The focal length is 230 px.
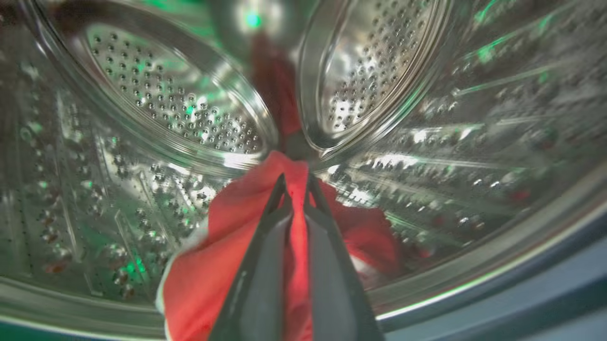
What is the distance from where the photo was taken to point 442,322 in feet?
0.504

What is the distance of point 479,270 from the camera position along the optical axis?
0.488 ft
